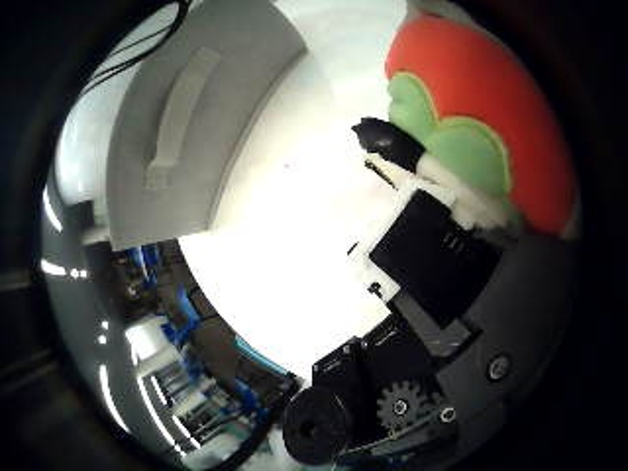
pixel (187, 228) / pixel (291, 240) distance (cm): 16
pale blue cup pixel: no pale blue cup in view
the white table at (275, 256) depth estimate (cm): 17
